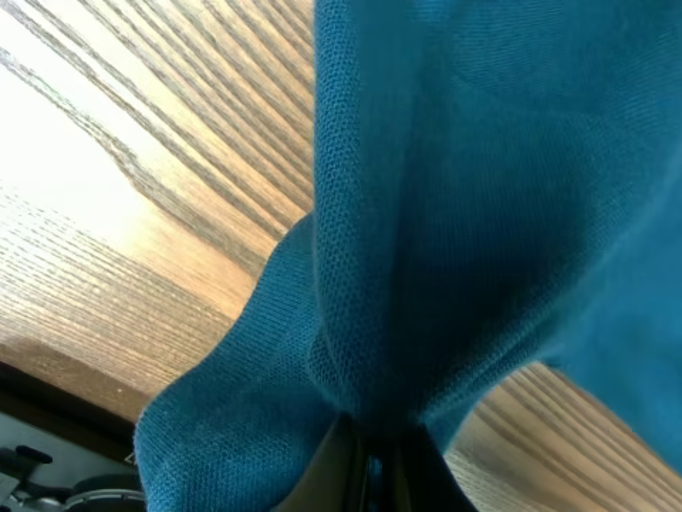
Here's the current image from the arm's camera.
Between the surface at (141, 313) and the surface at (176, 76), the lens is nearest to the surface at (176, 76).
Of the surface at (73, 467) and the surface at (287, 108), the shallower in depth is the surface at (287, 108).
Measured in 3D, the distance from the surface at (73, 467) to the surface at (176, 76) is 18.1 cm.
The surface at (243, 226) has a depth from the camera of 20.6 cm.
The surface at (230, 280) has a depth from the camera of 21.7 cm.
